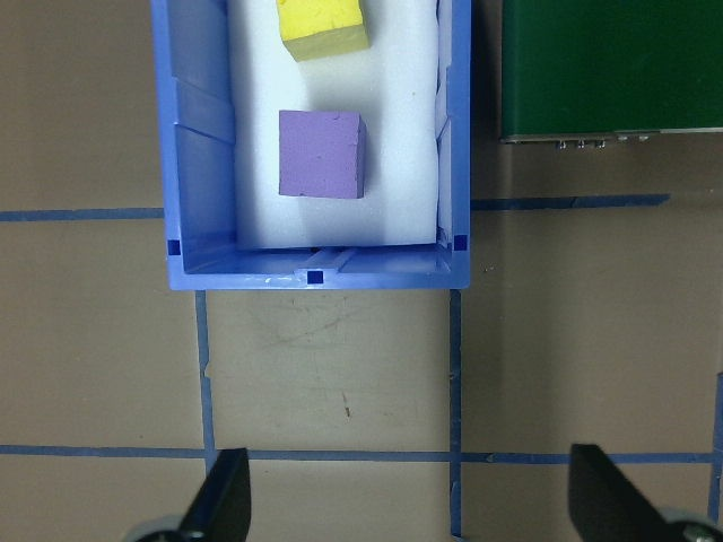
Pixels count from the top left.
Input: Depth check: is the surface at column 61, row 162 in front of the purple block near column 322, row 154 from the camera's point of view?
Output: No.
